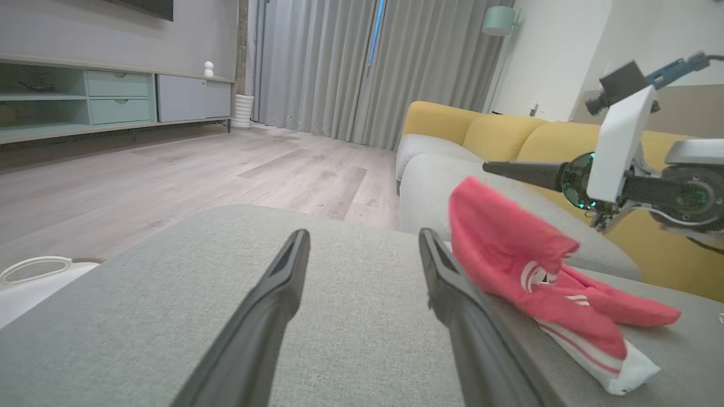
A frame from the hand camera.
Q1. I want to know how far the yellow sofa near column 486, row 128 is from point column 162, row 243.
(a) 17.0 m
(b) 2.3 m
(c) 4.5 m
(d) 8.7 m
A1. b

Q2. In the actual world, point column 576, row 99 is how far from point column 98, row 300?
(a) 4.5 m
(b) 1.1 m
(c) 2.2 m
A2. c

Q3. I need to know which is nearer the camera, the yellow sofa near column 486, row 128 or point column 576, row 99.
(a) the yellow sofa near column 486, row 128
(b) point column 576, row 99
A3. b

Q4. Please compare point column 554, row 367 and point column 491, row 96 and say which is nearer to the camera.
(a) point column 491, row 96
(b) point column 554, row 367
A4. b

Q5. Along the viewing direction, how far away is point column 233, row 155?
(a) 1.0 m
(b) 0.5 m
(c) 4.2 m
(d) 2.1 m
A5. d

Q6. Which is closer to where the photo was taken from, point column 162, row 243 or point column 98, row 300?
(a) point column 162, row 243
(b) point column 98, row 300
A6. b

